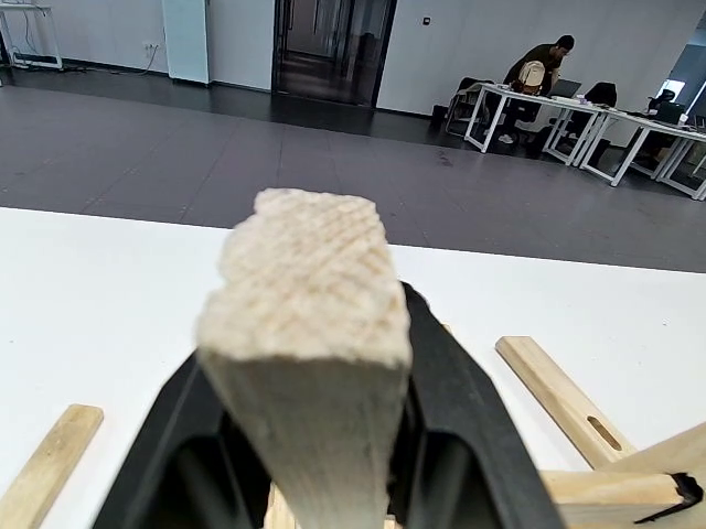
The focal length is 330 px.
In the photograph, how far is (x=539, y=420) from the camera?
29.3 centimetres

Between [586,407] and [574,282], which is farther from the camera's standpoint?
[574,282]

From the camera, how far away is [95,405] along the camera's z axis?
240mm

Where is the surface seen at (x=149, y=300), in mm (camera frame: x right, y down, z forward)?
(-191, 26, 330)

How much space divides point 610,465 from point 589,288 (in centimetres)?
30.5

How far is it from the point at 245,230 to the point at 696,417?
47.0cm

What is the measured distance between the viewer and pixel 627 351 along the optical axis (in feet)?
1.270

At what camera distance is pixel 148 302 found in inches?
12.91

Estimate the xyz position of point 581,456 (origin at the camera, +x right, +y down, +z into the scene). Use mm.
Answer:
(193, 149, 272)

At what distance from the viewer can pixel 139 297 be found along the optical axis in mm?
332

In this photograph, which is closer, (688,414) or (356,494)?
(356,494)

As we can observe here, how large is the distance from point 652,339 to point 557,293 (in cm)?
11.3

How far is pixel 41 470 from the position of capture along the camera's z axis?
0.198 meters

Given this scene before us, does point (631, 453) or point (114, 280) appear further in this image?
point (114, 280)

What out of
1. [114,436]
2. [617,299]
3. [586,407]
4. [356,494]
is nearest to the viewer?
[356,494]

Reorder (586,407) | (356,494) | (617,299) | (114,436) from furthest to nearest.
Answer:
1. (617,299)
2. (586,407)
3. (114,436)
4. (356,494)

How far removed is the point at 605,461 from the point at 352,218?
31.6 centimetres

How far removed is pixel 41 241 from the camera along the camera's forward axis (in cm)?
36.9

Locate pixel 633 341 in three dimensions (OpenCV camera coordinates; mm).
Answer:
(350, 81, 404)

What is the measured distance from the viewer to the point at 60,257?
0.356m

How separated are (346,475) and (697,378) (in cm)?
50.1

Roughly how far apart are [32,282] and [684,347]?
0.728m

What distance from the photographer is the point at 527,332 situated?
0.387 meters
